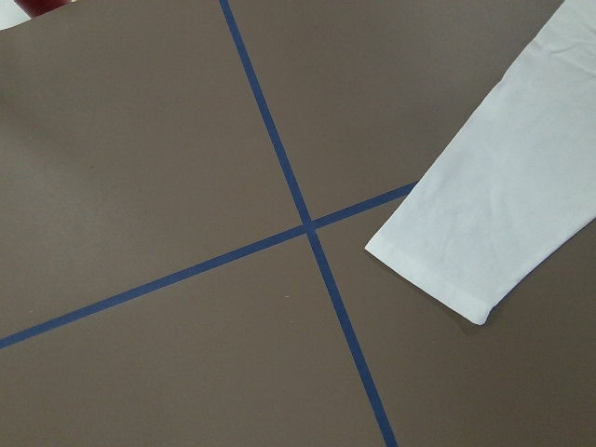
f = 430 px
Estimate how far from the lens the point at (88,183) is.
Roughly 49.2 centimetres
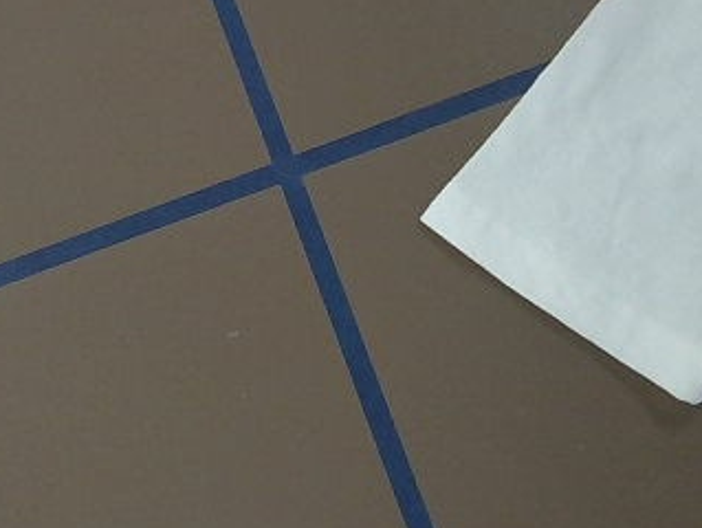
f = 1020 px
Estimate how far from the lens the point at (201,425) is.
Roughly 42.8 centimetres
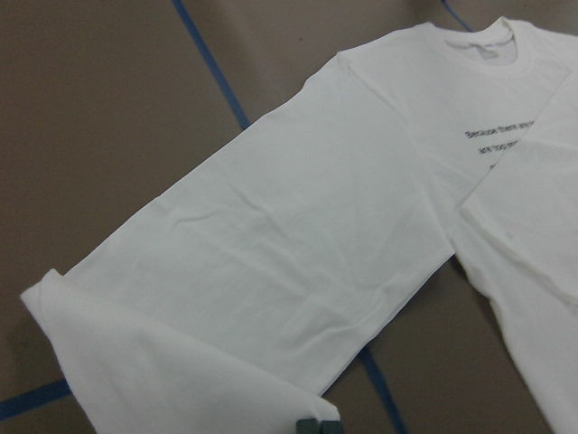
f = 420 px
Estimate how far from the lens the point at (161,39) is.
Roughly 43.3 centimetres
